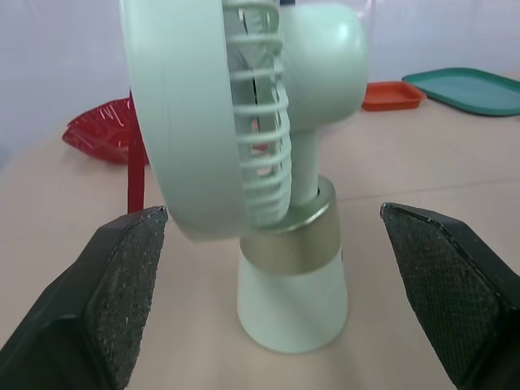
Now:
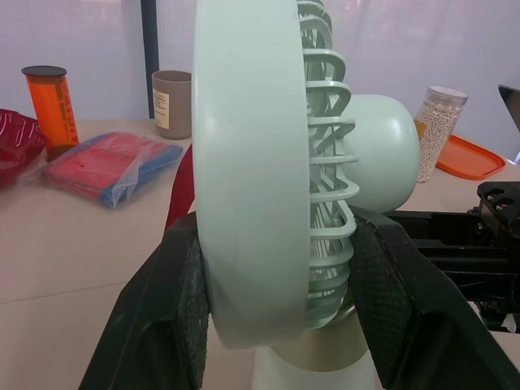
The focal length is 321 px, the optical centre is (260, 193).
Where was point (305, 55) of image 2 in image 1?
out of view
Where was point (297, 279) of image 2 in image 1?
moved
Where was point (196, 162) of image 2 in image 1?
moved
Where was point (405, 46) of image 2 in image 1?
out of view
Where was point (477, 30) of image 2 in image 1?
out of view
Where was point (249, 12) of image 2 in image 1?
out of view
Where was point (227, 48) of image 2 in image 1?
out of view
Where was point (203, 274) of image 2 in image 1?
on the gripper
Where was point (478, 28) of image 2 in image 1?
out of view
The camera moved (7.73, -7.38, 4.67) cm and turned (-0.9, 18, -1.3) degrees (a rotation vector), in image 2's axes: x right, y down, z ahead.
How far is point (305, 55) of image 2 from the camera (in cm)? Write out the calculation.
Match in image 1: out of view, so can't triangulate
Depth ≈ 8.1 cm
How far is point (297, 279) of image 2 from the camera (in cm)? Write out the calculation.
Match in image 1: it moved, so can't triangulate
Depth ≈ 7.1 cm
